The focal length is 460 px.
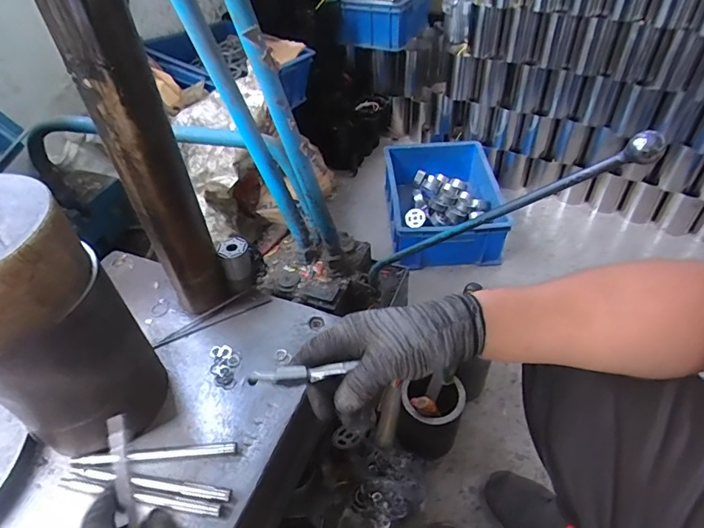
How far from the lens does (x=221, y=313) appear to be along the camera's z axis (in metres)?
0.601

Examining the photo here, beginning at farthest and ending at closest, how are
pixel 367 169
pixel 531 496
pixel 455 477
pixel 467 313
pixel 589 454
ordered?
1. pixel 367 169
2. pixel 455 477
3. pixel 531 496
4. pixel 589 454
5. pixel 467 313

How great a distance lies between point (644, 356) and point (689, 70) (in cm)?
93.6

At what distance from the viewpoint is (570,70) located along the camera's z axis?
1.201 meters

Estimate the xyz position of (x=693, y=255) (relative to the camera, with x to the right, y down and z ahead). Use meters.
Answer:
(0.942, -0.023, 1.277)

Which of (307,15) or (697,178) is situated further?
(307,15)

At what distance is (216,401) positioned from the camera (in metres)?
0.506

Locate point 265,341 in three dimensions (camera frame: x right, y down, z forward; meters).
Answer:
(-0.105, 0.093, 0.559)

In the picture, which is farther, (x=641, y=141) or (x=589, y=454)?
(x=589, y=454)

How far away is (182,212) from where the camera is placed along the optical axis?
503mm

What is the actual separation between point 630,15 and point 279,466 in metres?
1.219

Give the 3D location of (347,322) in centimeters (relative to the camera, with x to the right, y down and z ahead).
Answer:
(-0.4, 5.1, 40.4)

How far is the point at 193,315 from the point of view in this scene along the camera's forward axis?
595 millimetres

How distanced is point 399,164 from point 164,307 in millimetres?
1036

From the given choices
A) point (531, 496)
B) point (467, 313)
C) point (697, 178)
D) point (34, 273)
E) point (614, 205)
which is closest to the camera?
point (34, 273)

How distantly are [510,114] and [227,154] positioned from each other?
0.916 m

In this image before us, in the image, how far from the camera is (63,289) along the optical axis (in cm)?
35.8

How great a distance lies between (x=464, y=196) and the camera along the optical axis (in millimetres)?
1255

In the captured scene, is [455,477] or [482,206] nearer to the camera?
[455,477]

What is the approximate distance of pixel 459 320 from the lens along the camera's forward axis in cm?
39.5

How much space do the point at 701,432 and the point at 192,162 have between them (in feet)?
2.582

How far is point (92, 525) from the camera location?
0.297 meters

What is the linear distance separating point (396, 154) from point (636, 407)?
1.113 m
